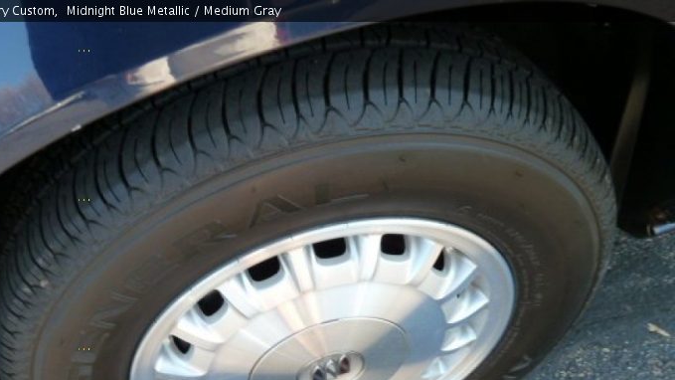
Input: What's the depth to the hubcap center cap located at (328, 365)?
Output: ~1.31 metres
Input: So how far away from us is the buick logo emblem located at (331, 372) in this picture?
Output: ~1.32 metres
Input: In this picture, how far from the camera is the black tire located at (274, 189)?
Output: ~1.10 metres
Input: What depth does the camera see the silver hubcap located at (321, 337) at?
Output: ~1.27 metres
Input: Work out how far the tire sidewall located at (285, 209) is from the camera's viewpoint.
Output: ~1.12 metres
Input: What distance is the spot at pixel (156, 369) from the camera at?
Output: ~1.23 metres
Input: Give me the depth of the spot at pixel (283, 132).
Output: ~1.08 metres
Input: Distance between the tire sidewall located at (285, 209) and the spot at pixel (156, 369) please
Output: ~0.23 metres
